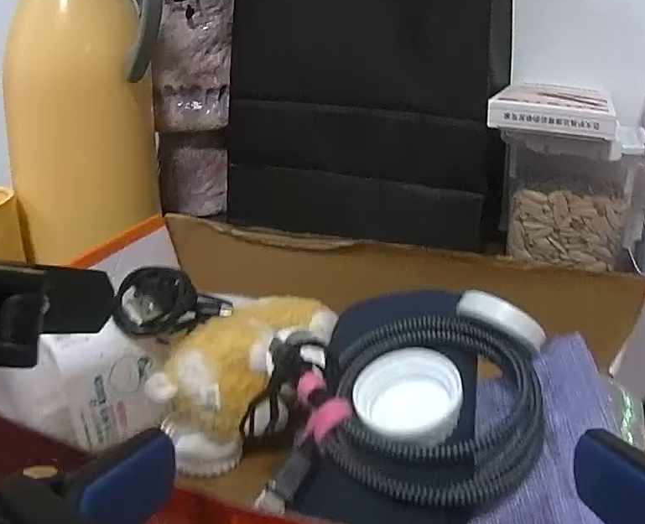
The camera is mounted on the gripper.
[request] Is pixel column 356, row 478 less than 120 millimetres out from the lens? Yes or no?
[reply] No.
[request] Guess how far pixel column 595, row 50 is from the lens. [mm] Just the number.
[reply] 533
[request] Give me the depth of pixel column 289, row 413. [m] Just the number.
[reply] 0.251
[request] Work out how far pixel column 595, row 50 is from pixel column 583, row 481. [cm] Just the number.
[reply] 52.3
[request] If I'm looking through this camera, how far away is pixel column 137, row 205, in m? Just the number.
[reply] 0.538
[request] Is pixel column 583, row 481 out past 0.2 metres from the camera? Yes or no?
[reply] No.
